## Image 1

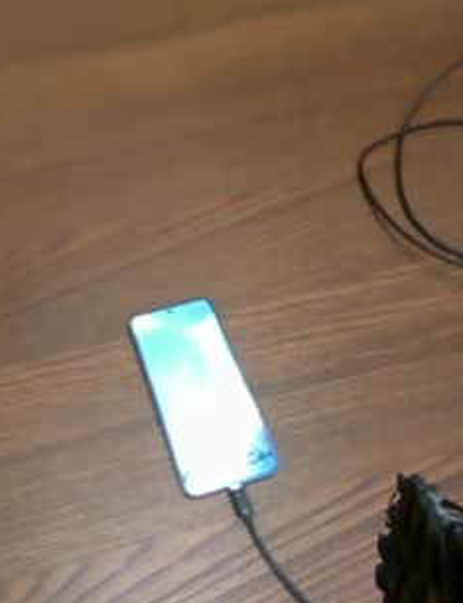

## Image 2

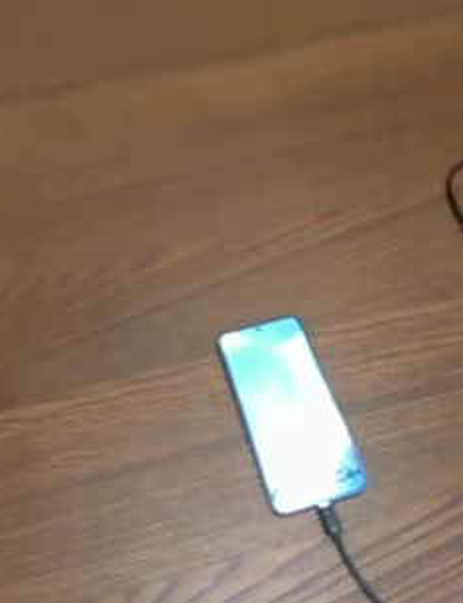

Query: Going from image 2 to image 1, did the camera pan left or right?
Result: right
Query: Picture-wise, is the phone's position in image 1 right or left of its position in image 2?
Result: left
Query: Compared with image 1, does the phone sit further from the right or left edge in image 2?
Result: left
